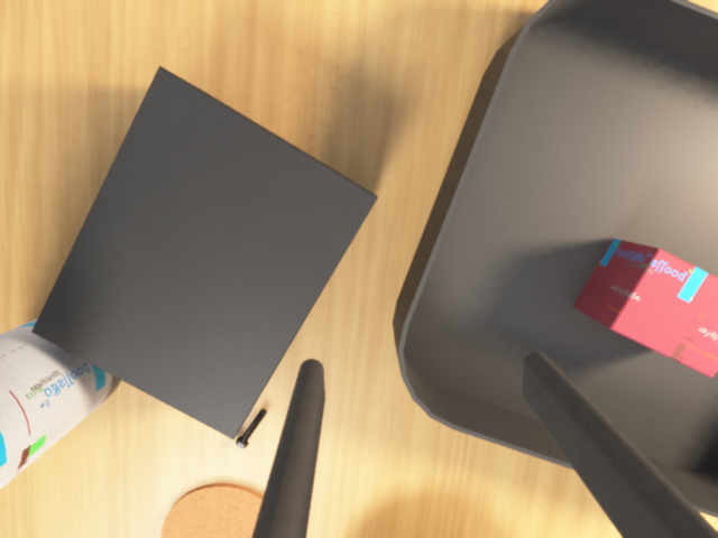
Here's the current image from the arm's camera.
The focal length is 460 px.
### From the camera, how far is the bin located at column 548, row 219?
Looks like 28.8 cm.

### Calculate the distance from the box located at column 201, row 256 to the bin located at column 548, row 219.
approx 20.6 cm

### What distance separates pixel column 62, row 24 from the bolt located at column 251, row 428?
I get 27.5 cm.

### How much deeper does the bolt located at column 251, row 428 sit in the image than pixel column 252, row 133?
By about 9.2 cm.

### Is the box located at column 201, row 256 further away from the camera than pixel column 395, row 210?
no

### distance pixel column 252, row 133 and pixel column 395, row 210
Looks like 10.5 cm.

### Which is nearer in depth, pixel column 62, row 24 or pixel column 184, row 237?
I'd say pixel column 184, row 237.

